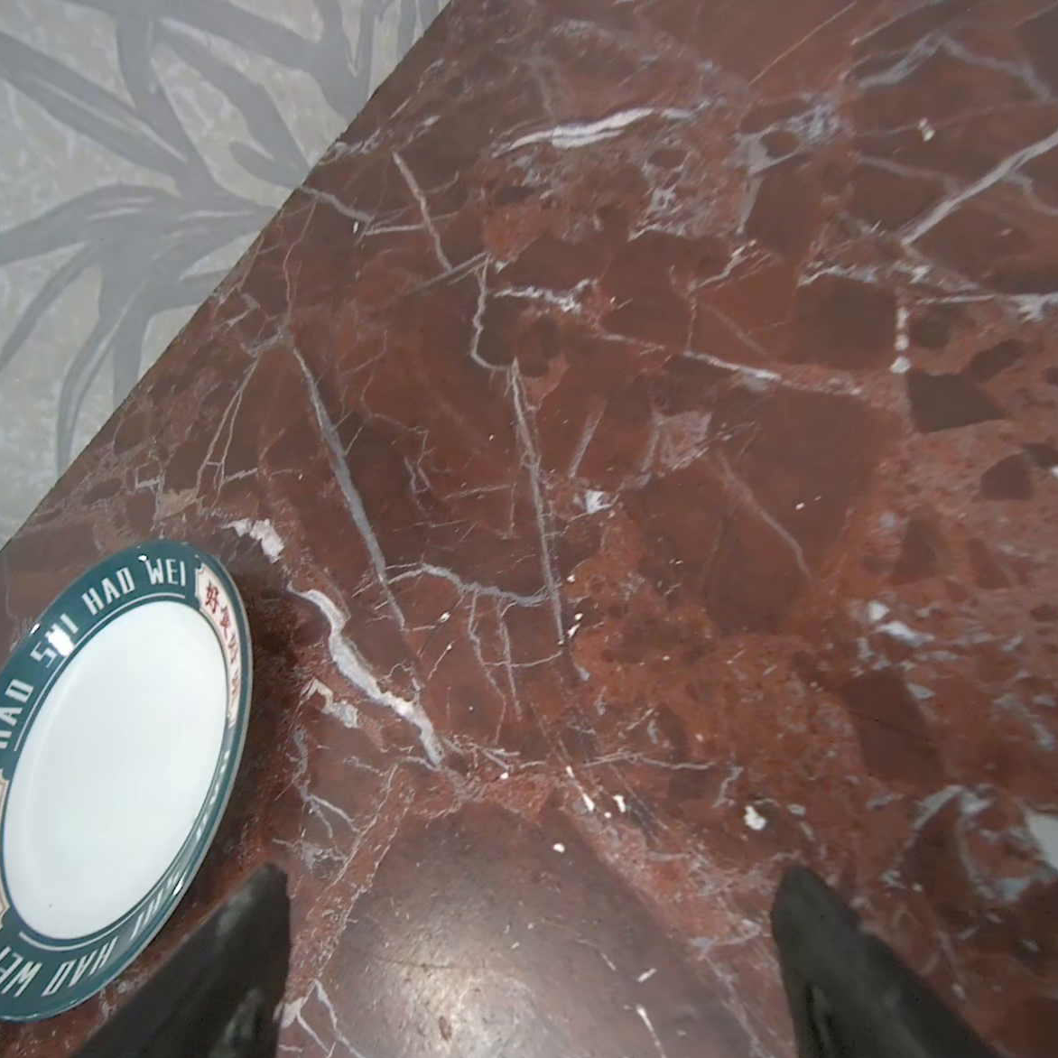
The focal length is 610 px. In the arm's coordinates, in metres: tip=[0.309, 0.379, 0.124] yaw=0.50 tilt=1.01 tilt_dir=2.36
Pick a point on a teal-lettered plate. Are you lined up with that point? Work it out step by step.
Teal-lettered plate: pixel (97, 761)
Going straight down, the gripper lands at: (683, 890)
Error right in the picture ≈ -0.286 m
Error up in the picture ≈ 0.050 m
Picture right, in the arm's axes = (cos(yaw), sin(yaw)) = (cos(0.50), sin(0.50)) = (0.878, 0.479)
Picture up, in the arm's axes = (-sin(yaw), cos(yaw)) = (-0.479, 0.878)
Move = error right × picture right + error up × picture up = -0.286 × (0.878, 0.479) + 0.050 × (-0.479, 0.878) = (-0.275, -0.093) m
New position = tip + move = (0.309, 0.379) + (-0.275, -0.093) = (0.034, 0.286) m
Distance to move = √((-0.275)² + (-0.093)²) = 0.290 m
Lined up (within 0.02 m)? 0.290 ≥ 0.02, so no
